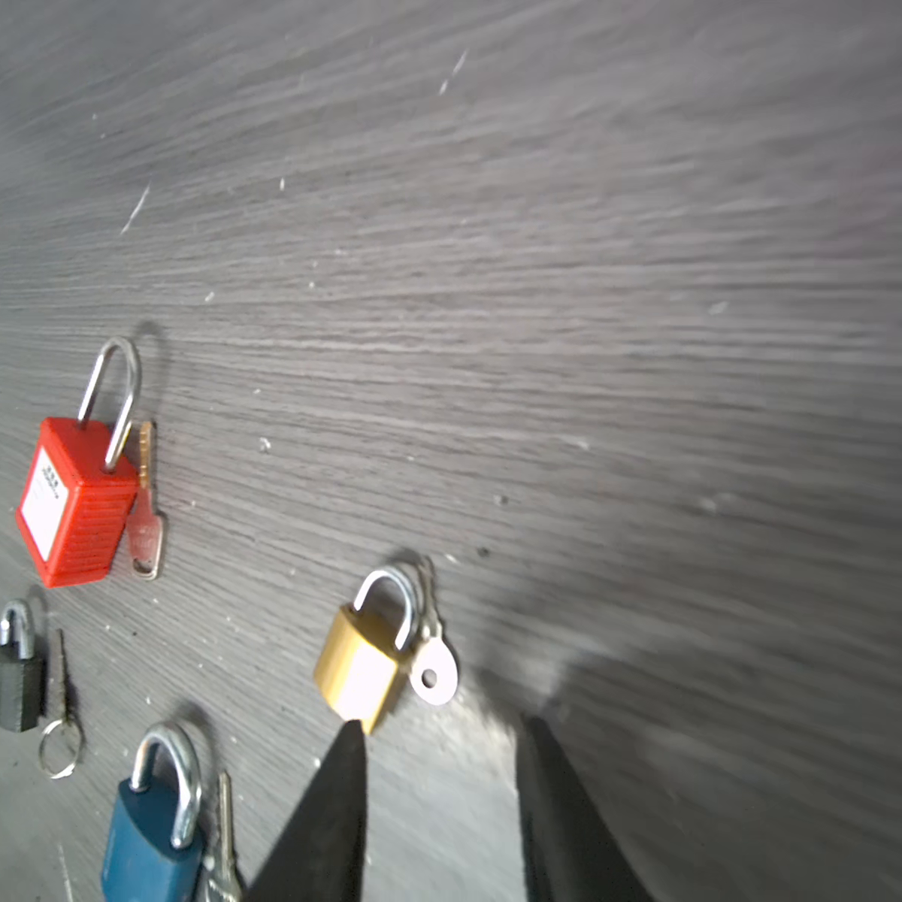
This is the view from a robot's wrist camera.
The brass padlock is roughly 0.020 m across.
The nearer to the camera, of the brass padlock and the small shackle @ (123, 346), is the brass padlock.
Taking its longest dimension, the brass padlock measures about 0.036 m.
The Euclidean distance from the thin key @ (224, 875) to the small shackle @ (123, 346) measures 0.161 m.
